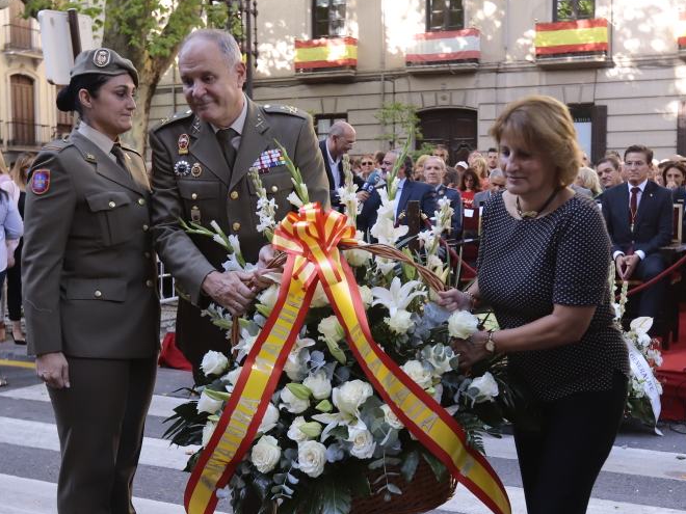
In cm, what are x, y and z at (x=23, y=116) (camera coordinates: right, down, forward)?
(-1247, -546, 4140)

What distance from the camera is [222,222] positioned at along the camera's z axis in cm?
381

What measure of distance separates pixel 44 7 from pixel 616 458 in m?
16.0

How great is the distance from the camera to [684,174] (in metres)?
12.8

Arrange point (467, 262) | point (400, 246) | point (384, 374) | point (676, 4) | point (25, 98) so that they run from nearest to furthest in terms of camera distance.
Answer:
1. point (384, 374)
2. point (400, 246)
3. point (467, 262)
4. point (676, 4)
5. point (25, 98)

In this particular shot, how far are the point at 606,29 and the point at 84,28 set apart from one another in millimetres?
14030

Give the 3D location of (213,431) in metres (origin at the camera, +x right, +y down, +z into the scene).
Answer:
(-0.39, 0.53, 3.19)

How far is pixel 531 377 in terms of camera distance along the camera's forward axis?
129 inches

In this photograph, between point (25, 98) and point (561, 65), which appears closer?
point (561, 65)

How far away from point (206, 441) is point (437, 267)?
963mm

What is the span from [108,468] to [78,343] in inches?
18.9

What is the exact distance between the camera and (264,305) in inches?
128

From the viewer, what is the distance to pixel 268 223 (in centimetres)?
346

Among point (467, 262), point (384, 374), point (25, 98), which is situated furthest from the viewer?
point (25, 98)

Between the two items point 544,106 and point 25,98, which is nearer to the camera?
point 544,106

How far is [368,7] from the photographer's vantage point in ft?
97.8

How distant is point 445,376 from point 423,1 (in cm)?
2694

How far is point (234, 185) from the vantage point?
148 inches

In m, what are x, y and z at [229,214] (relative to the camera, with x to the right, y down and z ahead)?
(-0.41, -0.15, 3.78)

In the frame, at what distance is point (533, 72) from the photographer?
27803 millimetres

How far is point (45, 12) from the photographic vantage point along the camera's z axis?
11.7 meters

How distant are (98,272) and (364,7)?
27.1 metres

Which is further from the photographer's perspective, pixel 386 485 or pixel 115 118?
pixel 115 118
